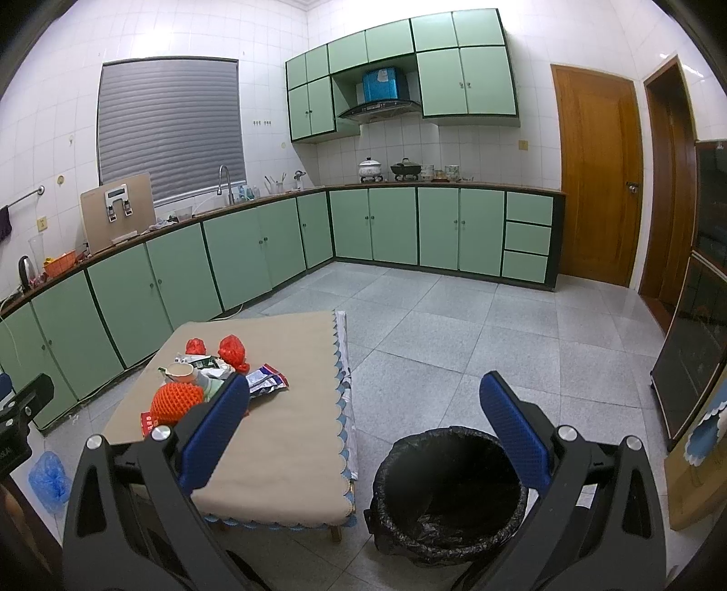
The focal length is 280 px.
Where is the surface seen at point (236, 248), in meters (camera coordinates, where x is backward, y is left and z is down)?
(-1.837, 0.929, -0.353)

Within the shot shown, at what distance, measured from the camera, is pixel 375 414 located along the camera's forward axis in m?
1.04

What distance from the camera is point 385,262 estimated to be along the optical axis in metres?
2.52

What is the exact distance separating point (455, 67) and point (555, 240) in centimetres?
153.7

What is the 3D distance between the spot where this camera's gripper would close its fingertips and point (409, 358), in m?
1.27

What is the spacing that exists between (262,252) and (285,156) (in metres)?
1.29

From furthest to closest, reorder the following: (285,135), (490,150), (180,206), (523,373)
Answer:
(285,135) → (490,150) → (180,206) → (523,373)

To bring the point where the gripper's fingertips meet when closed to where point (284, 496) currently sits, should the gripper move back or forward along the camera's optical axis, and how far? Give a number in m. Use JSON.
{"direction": "forward", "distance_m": 0.172}

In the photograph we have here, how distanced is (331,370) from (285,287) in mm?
1922

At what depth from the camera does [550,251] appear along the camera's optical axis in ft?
5.58

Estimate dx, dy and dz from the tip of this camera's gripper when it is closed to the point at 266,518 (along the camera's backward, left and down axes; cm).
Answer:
(-15.0, 13.9, 27.3)

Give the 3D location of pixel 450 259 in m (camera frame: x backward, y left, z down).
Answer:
(-2.181, -0.694, -0.306)

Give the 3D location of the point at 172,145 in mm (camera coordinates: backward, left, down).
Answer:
(-1592, 1558, -1224)

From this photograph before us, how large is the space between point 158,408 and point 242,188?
2394 mm

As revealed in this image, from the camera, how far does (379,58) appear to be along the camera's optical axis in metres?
1.77

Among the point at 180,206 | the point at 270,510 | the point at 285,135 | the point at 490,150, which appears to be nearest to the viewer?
the point at 270,510

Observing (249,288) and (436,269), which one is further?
(436,269)

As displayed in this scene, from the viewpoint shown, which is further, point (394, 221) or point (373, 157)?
point (373, 157)

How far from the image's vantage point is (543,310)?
5.276 ft

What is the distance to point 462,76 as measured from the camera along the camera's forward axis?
153.6 centimetres

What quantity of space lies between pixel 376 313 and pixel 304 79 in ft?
8.26

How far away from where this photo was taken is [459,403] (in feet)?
3.41

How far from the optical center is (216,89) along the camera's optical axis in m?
1.71

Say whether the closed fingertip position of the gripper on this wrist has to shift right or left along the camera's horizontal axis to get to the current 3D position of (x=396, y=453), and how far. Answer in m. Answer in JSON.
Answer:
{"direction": "right", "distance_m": 0.071}

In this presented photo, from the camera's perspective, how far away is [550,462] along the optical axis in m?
0.06

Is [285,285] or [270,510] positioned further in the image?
[285,285]

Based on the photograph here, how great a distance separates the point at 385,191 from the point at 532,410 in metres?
2.35
